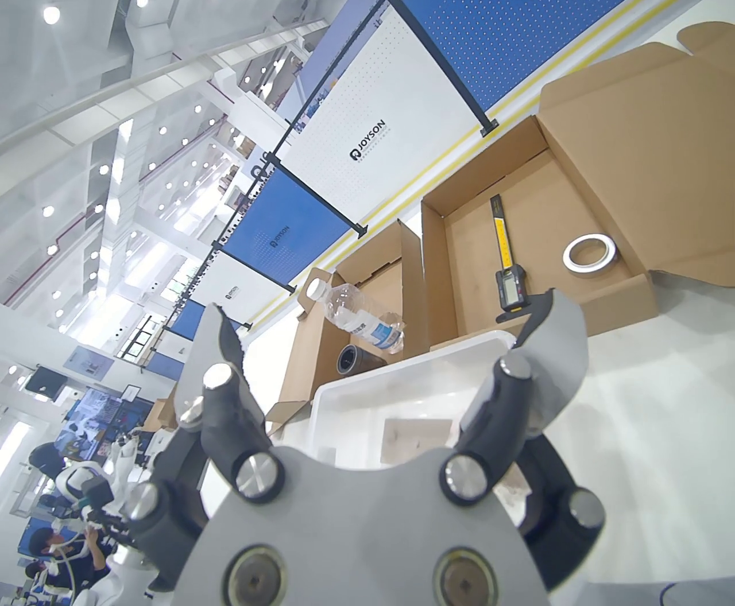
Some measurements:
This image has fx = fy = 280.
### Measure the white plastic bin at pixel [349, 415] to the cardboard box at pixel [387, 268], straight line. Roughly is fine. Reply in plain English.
The direct distance between the white plastic bin at pixel [349, 415] and the cardboard box at pixel [387, 268] works out to 31 centimetres.

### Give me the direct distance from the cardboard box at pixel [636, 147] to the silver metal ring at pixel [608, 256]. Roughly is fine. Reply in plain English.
A straight line from the cardboard box at pixel [636, 147] to the silver metal ring at pixel [608, 256] would be 12 centimetres long.

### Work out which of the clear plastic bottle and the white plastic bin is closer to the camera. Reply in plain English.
Between the white plastic bin and the clear plastic bottle, the nearer to the camera turns out to be the clear plastic bottle.

